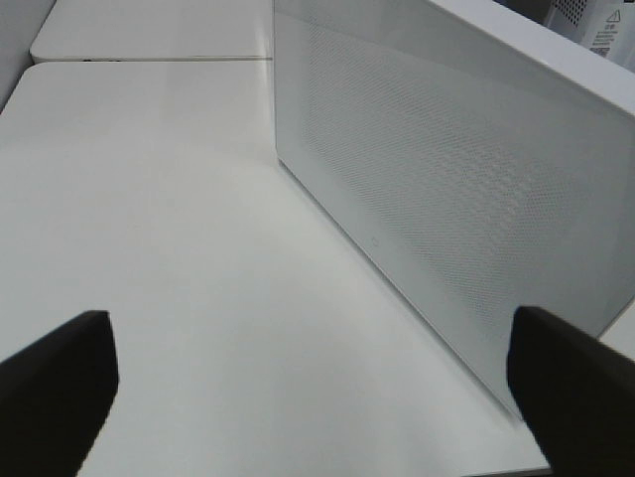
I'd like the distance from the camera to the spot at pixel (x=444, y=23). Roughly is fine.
Roughly 27 centimeters.
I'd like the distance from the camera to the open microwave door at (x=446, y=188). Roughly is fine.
Roughly 32 centimeters.
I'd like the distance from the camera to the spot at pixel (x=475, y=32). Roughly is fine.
Roughly 26 centimeters.
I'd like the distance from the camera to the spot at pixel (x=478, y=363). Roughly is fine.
Roughly 37 centimeters.
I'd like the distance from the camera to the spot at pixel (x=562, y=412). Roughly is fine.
Roughly 10 centimeters.
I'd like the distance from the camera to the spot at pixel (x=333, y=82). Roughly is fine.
Roughly 39 centimeters.
